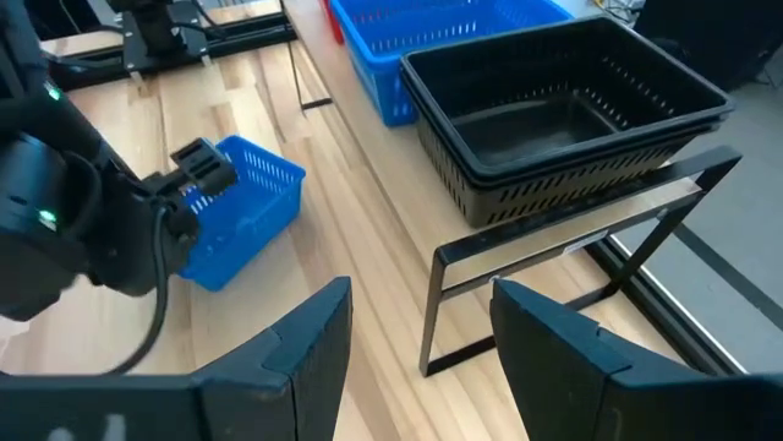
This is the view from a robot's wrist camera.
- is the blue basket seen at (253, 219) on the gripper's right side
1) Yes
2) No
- 2) No
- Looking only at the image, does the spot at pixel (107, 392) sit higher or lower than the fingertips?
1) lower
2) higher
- 1) lower
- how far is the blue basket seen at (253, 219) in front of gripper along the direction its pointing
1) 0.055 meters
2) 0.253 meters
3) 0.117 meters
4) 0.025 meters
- 2) 0.253 meters
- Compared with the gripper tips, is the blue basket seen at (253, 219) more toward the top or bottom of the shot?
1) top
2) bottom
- 1) top
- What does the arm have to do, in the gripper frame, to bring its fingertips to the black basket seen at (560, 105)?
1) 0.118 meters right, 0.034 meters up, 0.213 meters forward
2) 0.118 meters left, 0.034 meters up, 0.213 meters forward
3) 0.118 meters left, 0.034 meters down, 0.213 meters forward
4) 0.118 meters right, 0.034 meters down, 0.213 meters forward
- 1) 0.118 meters right, 0.034 meters up, 0.213 meters forward
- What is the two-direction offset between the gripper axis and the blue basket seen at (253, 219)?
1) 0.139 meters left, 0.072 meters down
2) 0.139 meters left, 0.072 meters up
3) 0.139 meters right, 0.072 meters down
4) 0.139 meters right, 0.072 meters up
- 1) 0.139 meters left, 0.072 meters down
